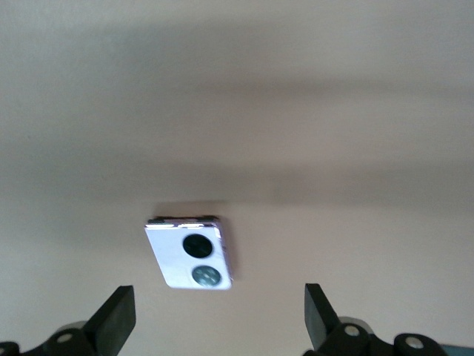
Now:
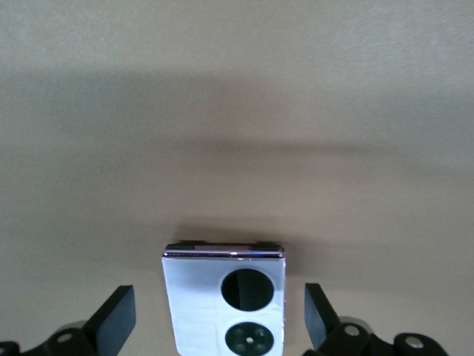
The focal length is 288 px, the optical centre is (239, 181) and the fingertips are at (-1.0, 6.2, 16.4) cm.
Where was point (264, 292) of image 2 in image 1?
[207, 246]
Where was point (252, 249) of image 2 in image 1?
[198, 221]
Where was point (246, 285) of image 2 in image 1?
[196, 243]
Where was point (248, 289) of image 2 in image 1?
[198, 245]
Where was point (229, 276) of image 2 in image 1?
[186, 238]
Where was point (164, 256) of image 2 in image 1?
[145, 226]
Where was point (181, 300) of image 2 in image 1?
[161, 252]
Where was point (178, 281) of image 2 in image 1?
[157, 242]
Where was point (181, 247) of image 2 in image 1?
[155, 221]
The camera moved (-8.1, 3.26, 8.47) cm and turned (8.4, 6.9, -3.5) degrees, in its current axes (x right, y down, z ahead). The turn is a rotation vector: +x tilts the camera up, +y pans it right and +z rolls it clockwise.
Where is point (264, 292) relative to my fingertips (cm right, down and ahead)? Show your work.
Same point in image 1: (207, 246)
Lens distortion: small
With the camera's turn undone = (207, 246) rotated by (-8.4, -6.9, 3.5) degrees = (163, 291)
Shift in x = 163 - 264 = -101 px
Pixels from centre = 163 - 239 = -76 px
Depth = (focal length × move right - pixels from centre × move ahead) / shift = (288 × (-8.1) - (-76) × 8.47) / (-101) = (-2332.8 - (-643.72)) / (-101) = -1689.08 / (-101) = 16.7 cm
Right of the camera = (x - centre x) × depth / focal length = (264 - 239) × 16.7 / 288 = 1.4 cm
Down from the camera = (y - centre y) × depth / focal length = (292 - 181) × 16.7 / 288 = 6.4 cm
From the fingertips = (right, down, depth) - fingertips = (1.4, 6.4, 16.7) - (-1.0, 6.2, 16.4) = (2.4, 0.2, 0.3) cm
Would closing now pinch that exact spot? maybe
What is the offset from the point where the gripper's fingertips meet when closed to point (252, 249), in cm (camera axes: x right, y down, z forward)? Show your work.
Same point in image 1: (198, 221)
Lens distortion: small
With the camera's turn undone = (198, 221) rotated by (-8.4, -6.9, 3.5) degrees = (156, 263)
Shift in x = 156 - 252 = -96 px
Pixels from centre = 156 - 239 = -83 px
Depth = (focal length × move right - pixels from centre × move ahead) / shift = (288 × (-8.1) - (-83) × 8.47) / (-96) = (-2332.8 - (-703.01)) / (-96) = -1629.79 / (-96) = 17.0 cm
Right of the camera = (x - centre x) × depth / focal length = (252 - 239) × 17.0 / 288 = 0.8 cm
Down from the camera = (y - centre y) × depth / focal length = (249 - 181) × 17.0 / 288 = 4.0 cm
From the fingertips = (right, down, depth) - fingertips = (0.8, 4.0, 17.0) - (-1.0, 6.2, 16.4) = (1.8, -2.2, 0.6) cm
Would closing now pinch that exact spot? no
